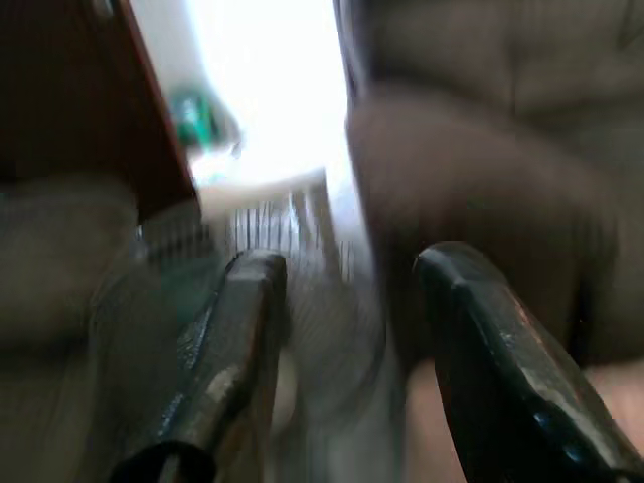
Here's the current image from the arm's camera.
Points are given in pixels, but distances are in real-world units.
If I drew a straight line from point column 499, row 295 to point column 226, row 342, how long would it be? Just about 4.7 cm.
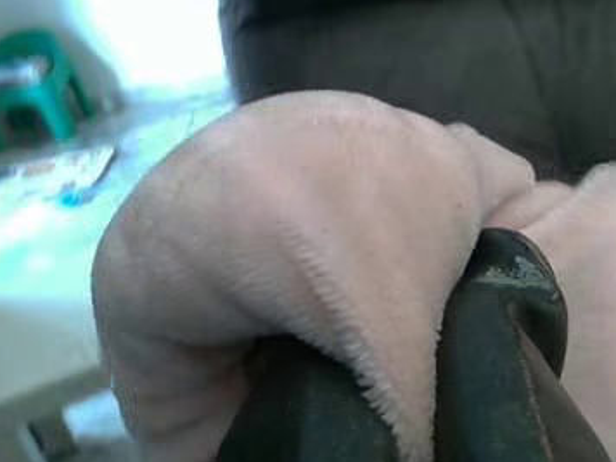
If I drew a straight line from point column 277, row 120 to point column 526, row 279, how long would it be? Just about 3.2 cm.
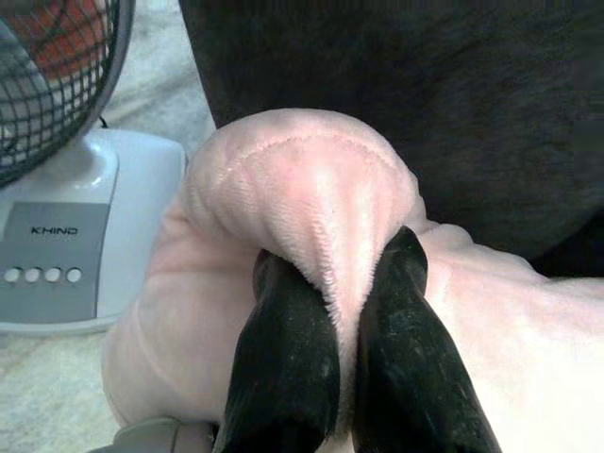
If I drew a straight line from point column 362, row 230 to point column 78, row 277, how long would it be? Just about 36.8 cm.
